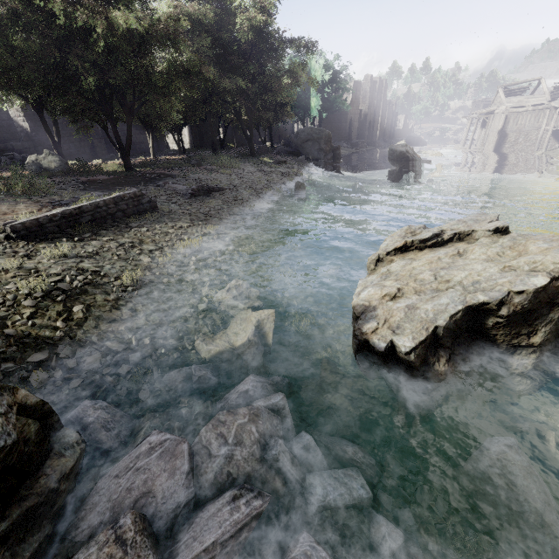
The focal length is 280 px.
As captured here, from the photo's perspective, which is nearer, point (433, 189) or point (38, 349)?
point (38, 349)

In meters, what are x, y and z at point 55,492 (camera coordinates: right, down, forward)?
(-1.95, 1.85, 2.43)

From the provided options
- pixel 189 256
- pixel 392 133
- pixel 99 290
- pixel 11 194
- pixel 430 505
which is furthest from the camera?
pixel 392 133

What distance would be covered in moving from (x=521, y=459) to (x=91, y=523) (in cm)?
423

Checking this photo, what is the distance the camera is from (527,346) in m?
3.67

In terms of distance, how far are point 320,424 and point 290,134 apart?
67115mm

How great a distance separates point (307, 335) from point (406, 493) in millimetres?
2884

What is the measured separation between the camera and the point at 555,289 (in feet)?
10.7

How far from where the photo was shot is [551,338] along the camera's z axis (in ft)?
11.9

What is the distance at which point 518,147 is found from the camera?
40.5m

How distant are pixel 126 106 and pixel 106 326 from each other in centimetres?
1236

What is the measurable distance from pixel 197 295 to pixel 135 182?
8422 mm

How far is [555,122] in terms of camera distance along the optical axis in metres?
36.5

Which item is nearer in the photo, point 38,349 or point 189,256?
point 38,349

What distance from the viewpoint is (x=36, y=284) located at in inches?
185

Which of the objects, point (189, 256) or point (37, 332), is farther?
point (189, 256)

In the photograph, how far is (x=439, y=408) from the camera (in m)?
4.32

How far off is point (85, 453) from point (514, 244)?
6360mm

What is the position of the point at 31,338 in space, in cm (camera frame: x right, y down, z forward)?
(-348, 83, 393)

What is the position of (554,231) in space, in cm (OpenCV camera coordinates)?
(1198, -208, 1219)

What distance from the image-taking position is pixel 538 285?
3180mm

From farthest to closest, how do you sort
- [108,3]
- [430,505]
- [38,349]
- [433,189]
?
[433,189] → [108,3] → [38,349] → [430,505]

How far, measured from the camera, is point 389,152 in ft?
98.3
